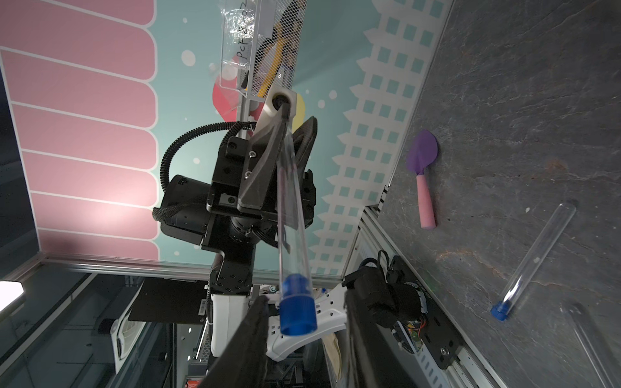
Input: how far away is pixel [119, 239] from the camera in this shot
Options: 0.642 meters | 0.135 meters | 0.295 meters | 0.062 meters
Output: 0.642 meters
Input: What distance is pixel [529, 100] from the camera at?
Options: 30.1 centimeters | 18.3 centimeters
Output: 30.1 centimeters
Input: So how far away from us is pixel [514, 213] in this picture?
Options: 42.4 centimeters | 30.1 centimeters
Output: 30.1 centimeters
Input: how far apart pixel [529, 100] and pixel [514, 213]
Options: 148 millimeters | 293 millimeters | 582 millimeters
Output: 148 millimeters
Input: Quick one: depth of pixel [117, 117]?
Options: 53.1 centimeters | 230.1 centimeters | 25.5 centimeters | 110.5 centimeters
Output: 53.1 centimeters
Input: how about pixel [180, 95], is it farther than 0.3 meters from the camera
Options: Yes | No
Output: Yes
